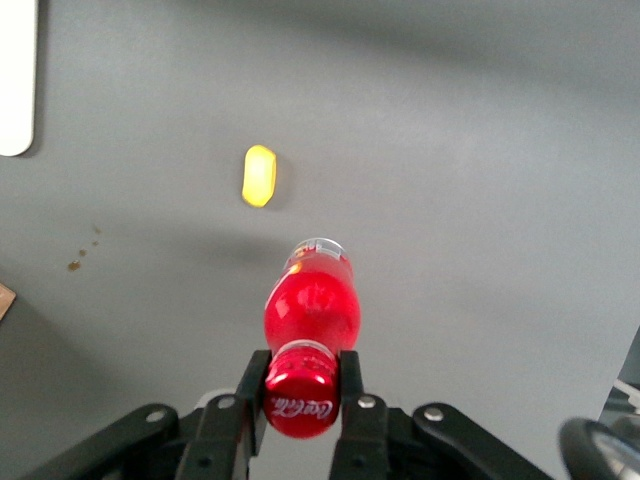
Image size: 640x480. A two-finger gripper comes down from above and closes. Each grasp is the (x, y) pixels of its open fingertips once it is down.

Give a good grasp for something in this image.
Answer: [[241, 173], [282, 178]]

